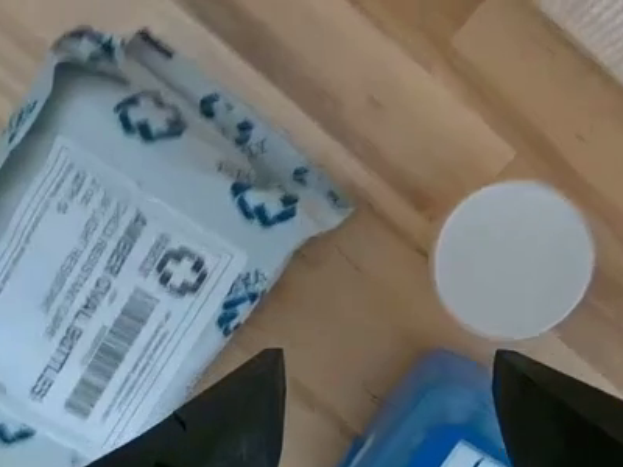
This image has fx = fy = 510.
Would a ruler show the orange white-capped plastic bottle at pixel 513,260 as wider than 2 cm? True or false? true
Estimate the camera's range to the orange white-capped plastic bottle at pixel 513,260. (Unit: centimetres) By my estimate, the orange white-capped plastic bottle at pixel 513,260 is 14.3 cm from the camera.
